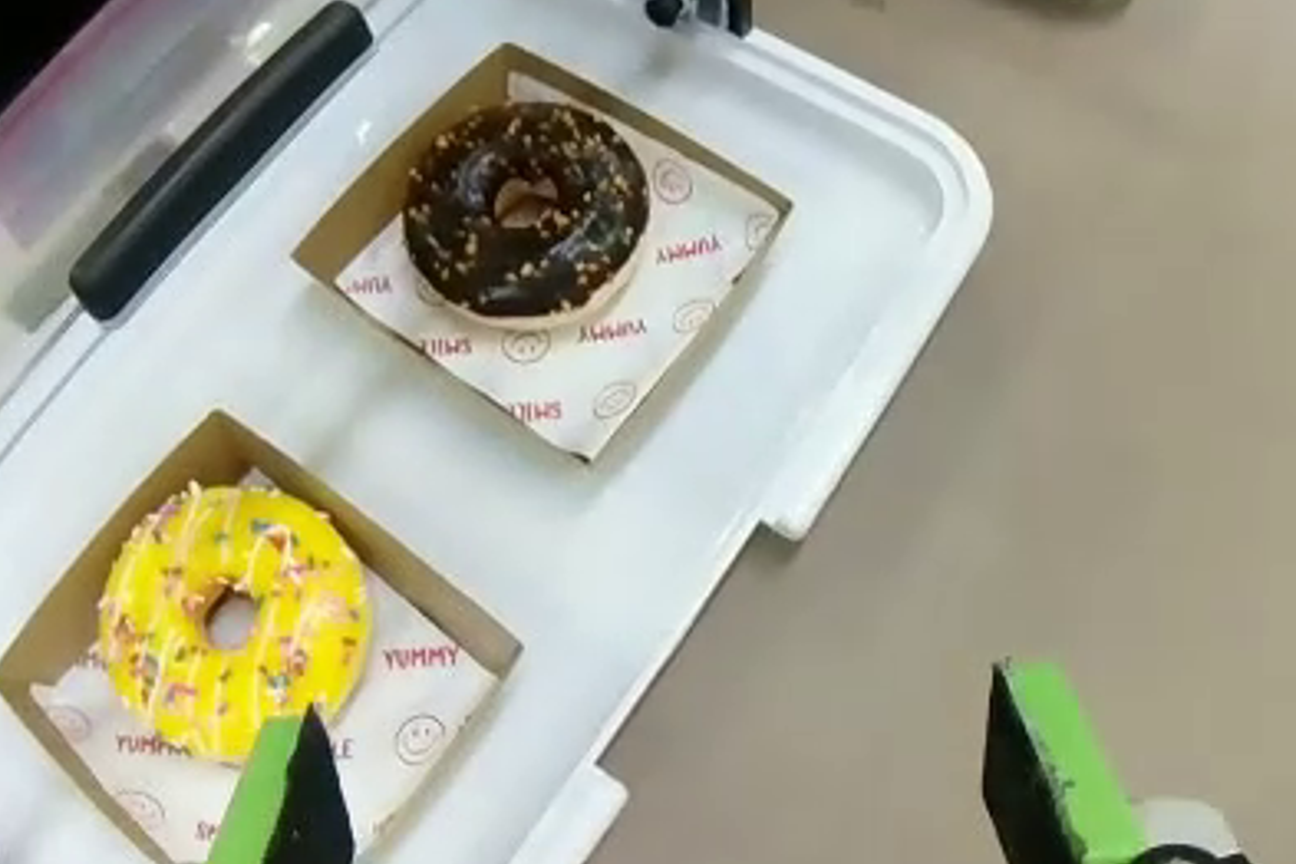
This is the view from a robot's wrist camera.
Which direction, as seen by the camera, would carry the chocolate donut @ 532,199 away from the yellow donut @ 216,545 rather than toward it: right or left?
right

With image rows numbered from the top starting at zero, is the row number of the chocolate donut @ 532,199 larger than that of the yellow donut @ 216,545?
no

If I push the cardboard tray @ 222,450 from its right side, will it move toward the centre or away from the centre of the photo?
away from the centre

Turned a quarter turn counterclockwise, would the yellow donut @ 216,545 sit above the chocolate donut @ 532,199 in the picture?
no

